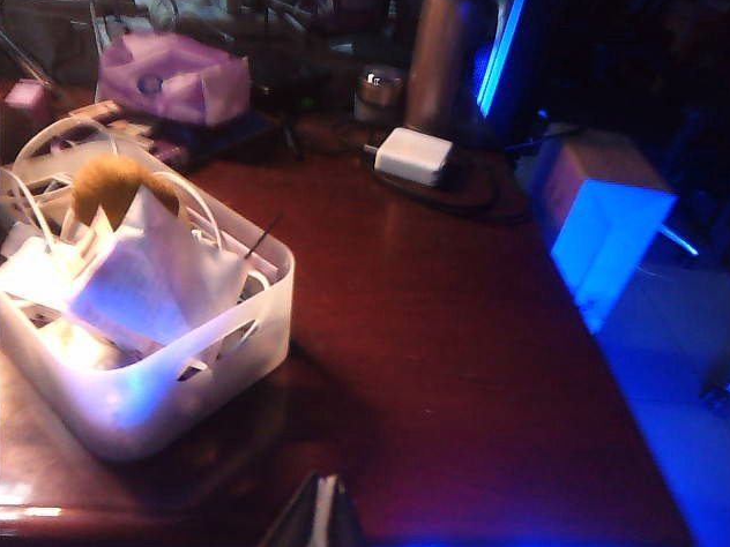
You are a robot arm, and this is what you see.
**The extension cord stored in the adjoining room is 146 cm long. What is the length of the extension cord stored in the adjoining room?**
It is 146 cm.

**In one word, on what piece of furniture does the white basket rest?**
Table

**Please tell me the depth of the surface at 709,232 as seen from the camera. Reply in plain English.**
About 2.132 meters.

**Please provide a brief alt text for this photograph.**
A dimly lit scene with a filled white basket, a white power adapter and a purple packet, with blue light glowing on the right.

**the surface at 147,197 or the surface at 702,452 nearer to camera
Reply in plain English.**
The surface at 147,197, it seems.

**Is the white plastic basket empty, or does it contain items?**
The basket is filled with assorted items.

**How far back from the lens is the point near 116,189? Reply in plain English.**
The point near 116,189 sits about 0.366 meters away.

